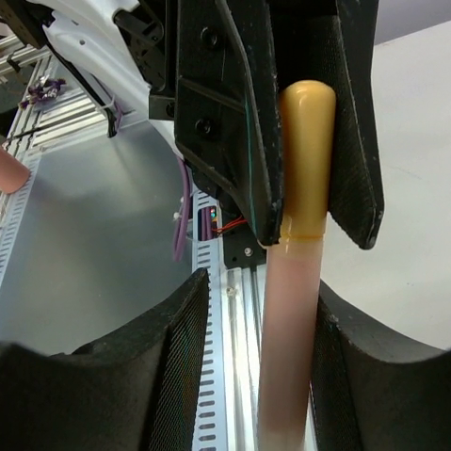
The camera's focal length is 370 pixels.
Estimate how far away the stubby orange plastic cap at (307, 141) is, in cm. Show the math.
Real size ≈ 4.0 cm
Edge pixels: (307, 80), (307, 242)
Apparent size = 242 - 80 = 162 px
Distance from the camera = focal length × real size / apparent size = 370 × 4.0 / 162 = 9.1 cm
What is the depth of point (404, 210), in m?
0.440
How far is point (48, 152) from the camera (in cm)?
74.0
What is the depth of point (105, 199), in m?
0.614
